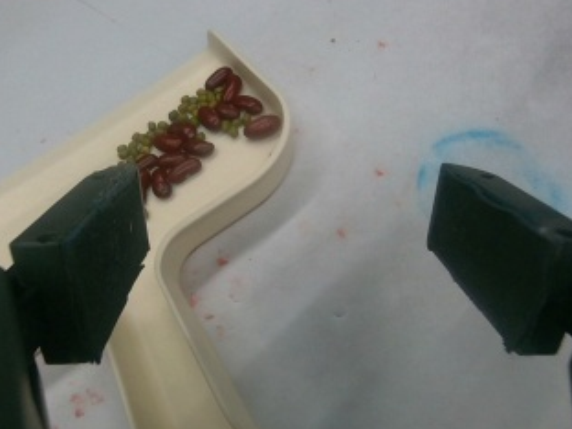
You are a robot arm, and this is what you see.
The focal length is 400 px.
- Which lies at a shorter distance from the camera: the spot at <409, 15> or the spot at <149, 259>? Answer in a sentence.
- The spot at <149, 259> is the nearer one.
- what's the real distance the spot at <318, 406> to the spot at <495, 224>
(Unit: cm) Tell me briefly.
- approx 7 cm
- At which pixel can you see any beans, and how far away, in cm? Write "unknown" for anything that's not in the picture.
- <195, 131>, 18 cm
